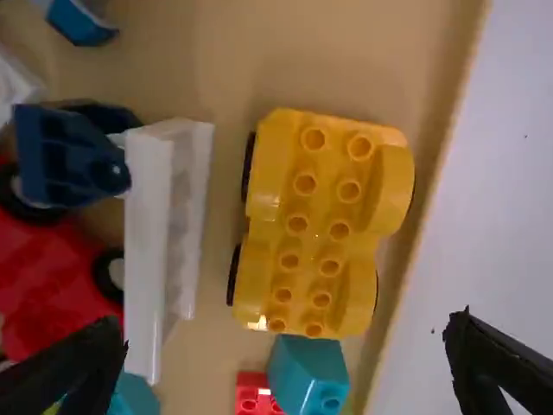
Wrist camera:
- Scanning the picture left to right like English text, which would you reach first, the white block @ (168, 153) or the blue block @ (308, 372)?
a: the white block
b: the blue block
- a
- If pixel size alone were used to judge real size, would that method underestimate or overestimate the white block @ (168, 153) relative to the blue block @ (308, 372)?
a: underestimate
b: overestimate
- b
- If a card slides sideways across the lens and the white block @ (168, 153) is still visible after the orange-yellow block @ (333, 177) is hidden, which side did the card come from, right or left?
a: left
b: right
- b
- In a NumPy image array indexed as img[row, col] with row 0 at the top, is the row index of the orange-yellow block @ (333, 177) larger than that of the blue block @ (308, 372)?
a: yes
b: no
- b
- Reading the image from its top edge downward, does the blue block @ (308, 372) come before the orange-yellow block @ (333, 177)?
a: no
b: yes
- a
